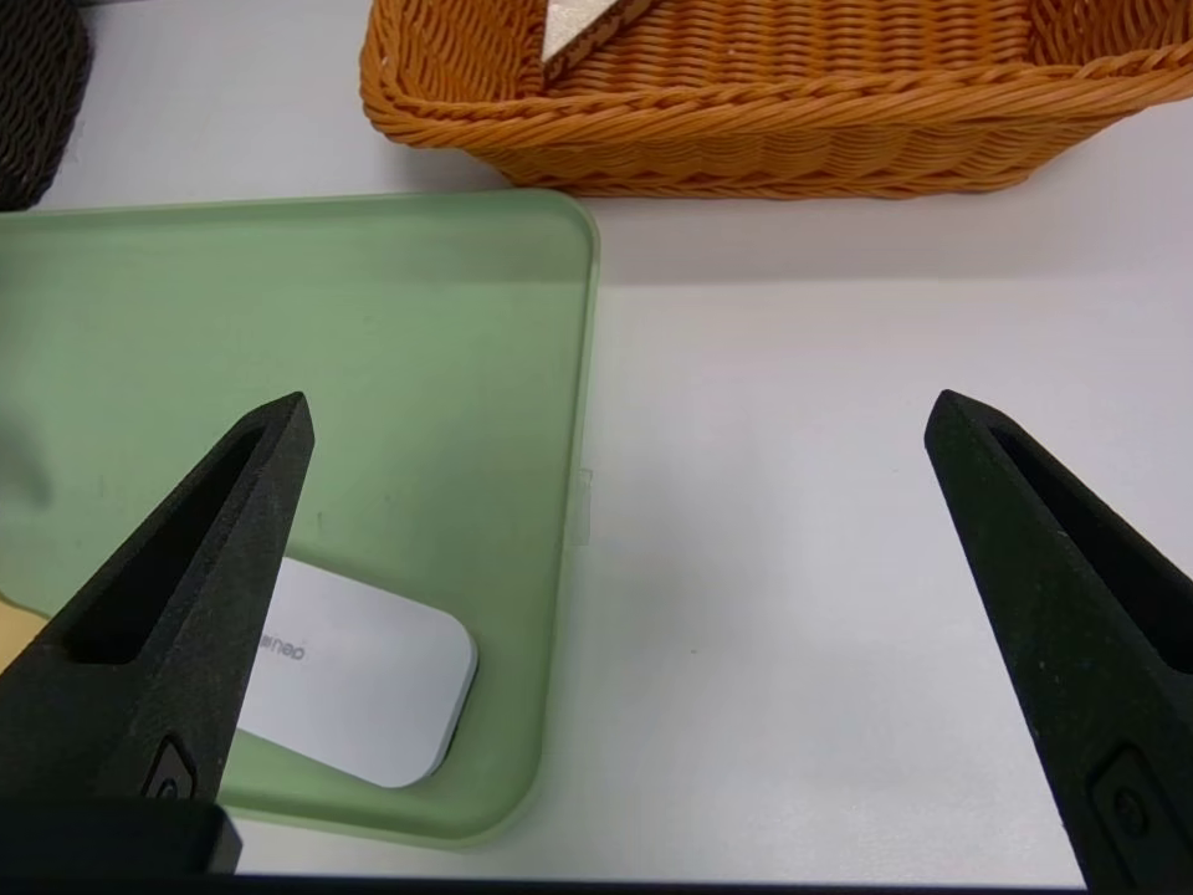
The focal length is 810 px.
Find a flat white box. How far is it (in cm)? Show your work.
Position in the image: (367, 678)
Endpoints: (326, 765), (388, 593)
Apparent size = √((388 - 326)² + (765 - 593)²) = 183 px
True size ≈ 6.0 cm
Distance from the camera = focal length · true size / apparent size = 810 · 6.0 / 183 = 26.6 cm
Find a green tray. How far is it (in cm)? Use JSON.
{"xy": [242, 310], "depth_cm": 38.5}
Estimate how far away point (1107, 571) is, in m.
0.084
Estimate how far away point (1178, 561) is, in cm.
27.0
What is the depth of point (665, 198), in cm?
36.3
